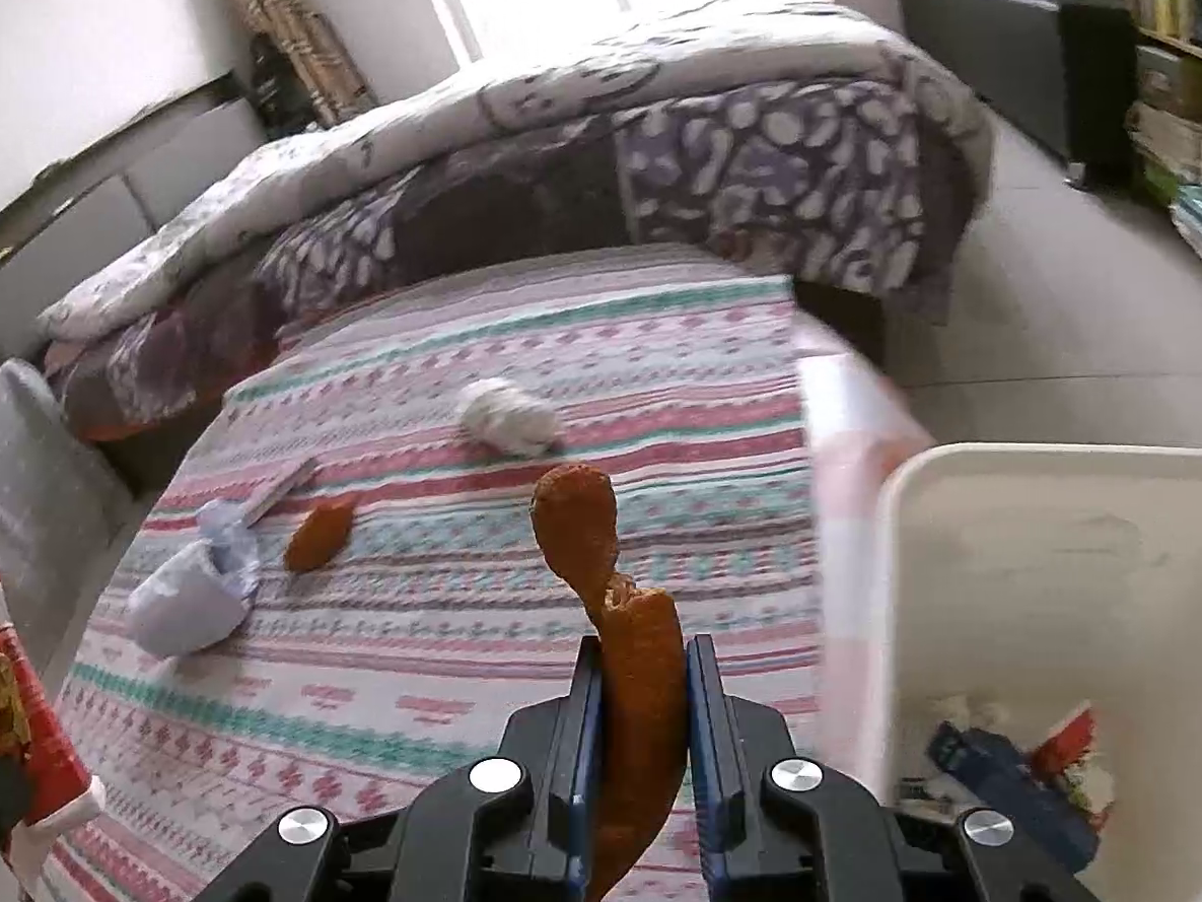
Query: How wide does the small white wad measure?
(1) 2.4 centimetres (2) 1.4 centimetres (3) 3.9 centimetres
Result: 3
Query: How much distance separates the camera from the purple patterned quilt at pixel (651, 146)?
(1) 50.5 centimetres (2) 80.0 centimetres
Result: 1
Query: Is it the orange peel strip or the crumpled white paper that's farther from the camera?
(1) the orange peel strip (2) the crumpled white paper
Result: 2
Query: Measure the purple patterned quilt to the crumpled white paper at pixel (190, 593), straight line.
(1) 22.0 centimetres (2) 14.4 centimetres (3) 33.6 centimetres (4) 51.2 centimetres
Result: 4
